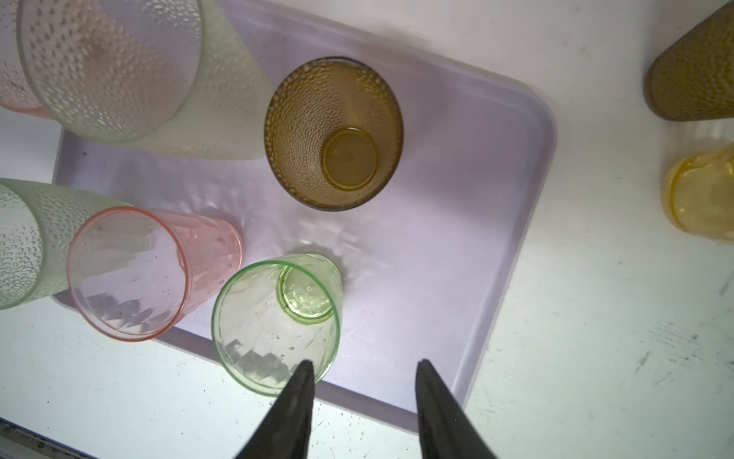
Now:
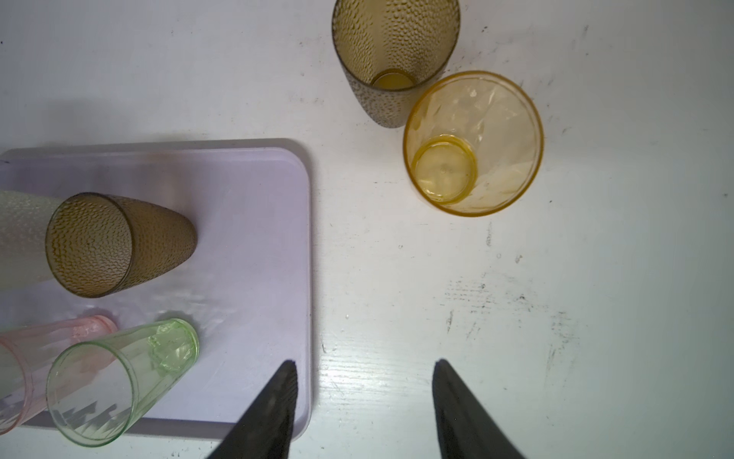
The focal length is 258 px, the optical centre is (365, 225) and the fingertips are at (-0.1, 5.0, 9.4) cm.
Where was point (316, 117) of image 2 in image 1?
[575, 71]
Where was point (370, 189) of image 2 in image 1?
[608, 184]
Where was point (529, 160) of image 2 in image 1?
out of view
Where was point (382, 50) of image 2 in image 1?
out of view
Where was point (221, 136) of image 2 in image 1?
[445, 51]
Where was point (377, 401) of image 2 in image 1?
[527, 419]
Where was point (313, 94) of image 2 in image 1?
[582, 40]
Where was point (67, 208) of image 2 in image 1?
[307, 69]
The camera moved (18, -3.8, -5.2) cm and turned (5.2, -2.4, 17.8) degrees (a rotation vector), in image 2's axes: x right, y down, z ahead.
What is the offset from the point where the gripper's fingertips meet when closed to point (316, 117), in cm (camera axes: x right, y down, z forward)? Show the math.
Match in image 1: (575, 71)
Lens distortion: small
With the camera's turn undone = (575, 71) rotated by (-5.2, 2.4, -17.8) degrees = (527, 41)
Shift in x = 527 - 316 = 211 px
Pixels from centre = 527 - 365 = 162 px
Depth = (focal length × move right - pixels from centre × move ahead) / shift = (258 × 18 - 162 × (-5.2)) / 211 = (4644 - (-842.4)) / 211 = 5486.4 / 211 = 26.0 cm
Right of the camera ≈ -5.0 cm
Down from the camera ≈ -10.1 cm
Offset = (right, down, depth) - fingertips = (-5.0, -10.1, 26.0) - (-0.1, 5.0, 9.4) = (-4.9, -15.1, 16.6) cm
Would closing now pinch that exact spot? no
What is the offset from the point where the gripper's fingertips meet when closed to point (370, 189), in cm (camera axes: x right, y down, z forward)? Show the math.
Match in image 1: (608, 184)
Lens distortion: small
With the camera's turn undone = (608, 184) rotated by (-5.2, 2.4, -17.8) degrees = (602, 131)
Shift in x = 602 - 370 = 232 px
Pixels from centre = 602 - 365 = 237 px
Depth = (focal length × move right - pixels from centre × move ahead) / shift = (258 × 18 - 237 × (-5.2)) / 232 = (4644 - (-1232.4)) / 232 = 5876.4 / 232 = 25.3 cm
Right of the camera ≈ 0.5 cm
Down from the camera ≈ -3.2 cm
Offset = (right, down, depth) - fingertips = (0.5, -3.2, 25.3) - (-0.1, 5.0, 9.4) = (0.6, -8.2, 15.9) cm
Would closing now pinch that exact spot? no
